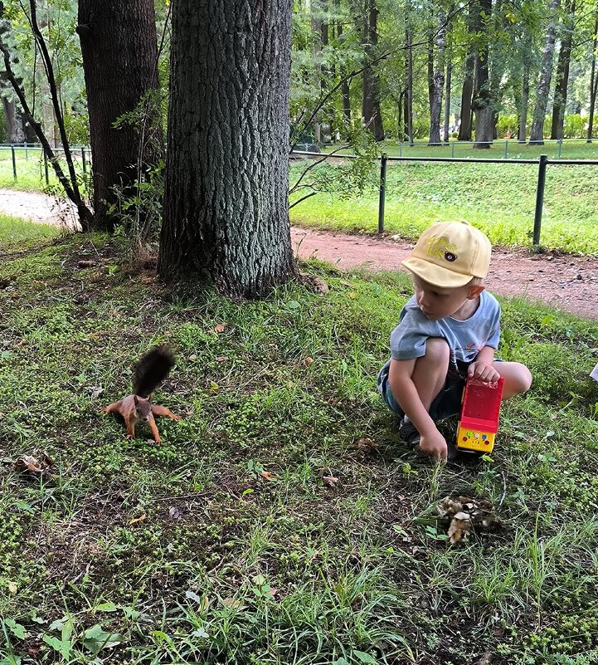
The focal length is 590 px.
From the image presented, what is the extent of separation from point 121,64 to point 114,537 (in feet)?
15.5

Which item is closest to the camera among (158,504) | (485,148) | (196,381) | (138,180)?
(158,504)

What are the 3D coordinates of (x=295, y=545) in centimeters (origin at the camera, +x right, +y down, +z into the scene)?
(-1, 79, 218)

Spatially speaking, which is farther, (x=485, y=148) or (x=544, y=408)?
(x=485, y=148)

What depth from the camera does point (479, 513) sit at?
234 cm

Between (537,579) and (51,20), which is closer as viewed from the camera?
(537,579)

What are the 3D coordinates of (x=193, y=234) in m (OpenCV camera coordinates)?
(-0.69, -0.64, 3.87)

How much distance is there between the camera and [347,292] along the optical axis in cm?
448

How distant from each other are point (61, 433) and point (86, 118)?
183 inches

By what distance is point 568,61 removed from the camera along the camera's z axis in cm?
2677

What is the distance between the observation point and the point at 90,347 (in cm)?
356

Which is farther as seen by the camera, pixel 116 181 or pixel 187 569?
pixel 116 181

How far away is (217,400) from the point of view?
3094 millimetres

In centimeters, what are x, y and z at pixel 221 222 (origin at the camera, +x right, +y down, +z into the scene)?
(-50, -71, 383)

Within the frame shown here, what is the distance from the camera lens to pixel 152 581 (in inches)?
78.7

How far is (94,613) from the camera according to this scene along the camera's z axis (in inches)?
73.2

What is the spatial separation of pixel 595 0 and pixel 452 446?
28.3 metres

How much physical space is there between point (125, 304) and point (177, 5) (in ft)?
6.31

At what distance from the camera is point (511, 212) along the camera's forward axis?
11.8 meters

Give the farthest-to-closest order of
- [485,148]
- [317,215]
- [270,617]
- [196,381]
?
[485,148]
[317,215]
[196,381]
[270,617]

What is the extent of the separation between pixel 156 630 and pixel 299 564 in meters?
0.54

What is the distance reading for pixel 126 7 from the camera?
17.8ft

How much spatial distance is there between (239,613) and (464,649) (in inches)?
28.0
